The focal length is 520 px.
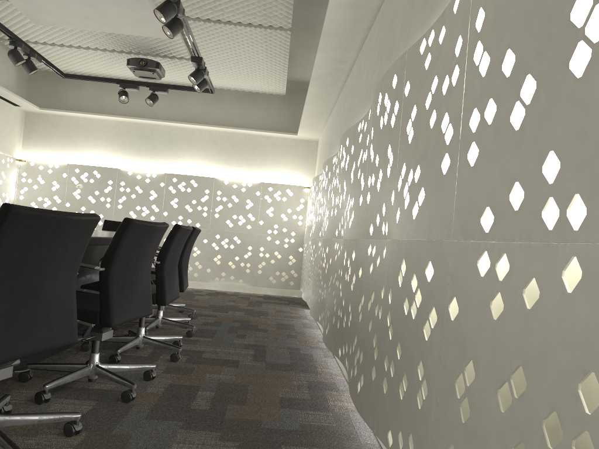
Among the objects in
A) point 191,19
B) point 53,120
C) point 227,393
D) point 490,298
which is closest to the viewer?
point 490,298

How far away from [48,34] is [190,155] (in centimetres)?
213

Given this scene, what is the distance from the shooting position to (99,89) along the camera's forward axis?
657cm

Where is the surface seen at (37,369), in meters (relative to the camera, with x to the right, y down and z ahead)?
(-1.25, 0.69, 2.47)

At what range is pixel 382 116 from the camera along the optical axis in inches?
80.8

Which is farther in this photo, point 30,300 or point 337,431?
point 337,431

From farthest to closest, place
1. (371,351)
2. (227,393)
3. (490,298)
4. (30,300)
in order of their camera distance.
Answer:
(227,393)
(371,351)
(30,300)
(490,298)

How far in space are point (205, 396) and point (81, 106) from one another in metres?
5.35

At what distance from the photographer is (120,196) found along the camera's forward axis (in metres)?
6.41

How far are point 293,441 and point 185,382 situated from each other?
0.79 m

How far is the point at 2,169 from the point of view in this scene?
236 inches

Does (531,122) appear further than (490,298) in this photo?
No

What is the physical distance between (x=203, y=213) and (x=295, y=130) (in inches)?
62.1

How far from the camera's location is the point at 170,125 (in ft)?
21.5

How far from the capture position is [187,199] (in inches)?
254

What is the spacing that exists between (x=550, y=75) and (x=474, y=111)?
303 mm

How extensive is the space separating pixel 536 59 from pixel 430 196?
51 cm

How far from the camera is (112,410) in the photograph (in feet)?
6.64

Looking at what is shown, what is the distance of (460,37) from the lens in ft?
4.11

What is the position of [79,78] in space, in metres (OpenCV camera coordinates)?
(-2.09, -1.39, 4.93)

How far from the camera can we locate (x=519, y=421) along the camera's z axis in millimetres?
793

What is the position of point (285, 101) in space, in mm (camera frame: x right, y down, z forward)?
(-185, -1586, 6683)

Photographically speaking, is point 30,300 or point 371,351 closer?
point 30,300
